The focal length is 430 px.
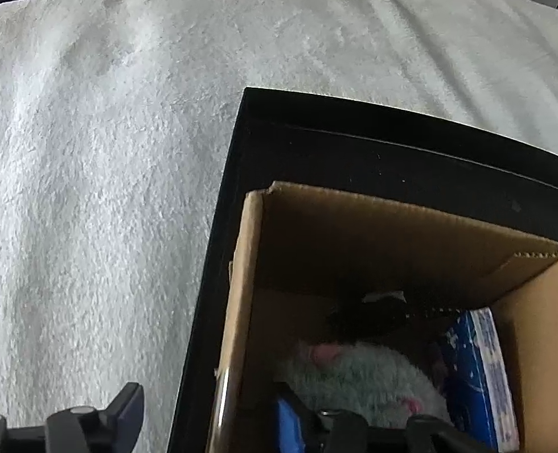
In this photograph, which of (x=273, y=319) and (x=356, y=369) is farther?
(x=273, y=319)

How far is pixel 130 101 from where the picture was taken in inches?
11.86

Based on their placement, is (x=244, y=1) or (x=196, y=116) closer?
(x=196, y=116)

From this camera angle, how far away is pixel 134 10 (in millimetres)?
361

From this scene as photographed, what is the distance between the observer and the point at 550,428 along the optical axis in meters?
0.14

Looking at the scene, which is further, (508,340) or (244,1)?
(244,1)

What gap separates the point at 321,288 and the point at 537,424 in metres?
0.12

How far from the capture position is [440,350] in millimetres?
191

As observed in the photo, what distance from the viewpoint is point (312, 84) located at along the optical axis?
323 mm

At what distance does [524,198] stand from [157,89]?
11.36 inches

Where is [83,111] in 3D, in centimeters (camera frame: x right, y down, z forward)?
(-14.7, -9.5, 29.8)

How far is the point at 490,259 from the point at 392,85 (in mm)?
209

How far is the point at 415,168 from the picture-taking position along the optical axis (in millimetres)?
283

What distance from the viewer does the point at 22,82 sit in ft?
1.03

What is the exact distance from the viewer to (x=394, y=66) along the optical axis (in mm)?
343

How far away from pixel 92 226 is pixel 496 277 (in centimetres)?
23.0

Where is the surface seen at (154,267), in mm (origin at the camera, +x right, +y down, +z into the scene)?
(-71, 23, 232)

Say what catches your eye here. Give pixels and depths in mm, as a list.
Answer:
- black tray [213,276]: 208 mm
- cardboard box [549,345]: 154 mm
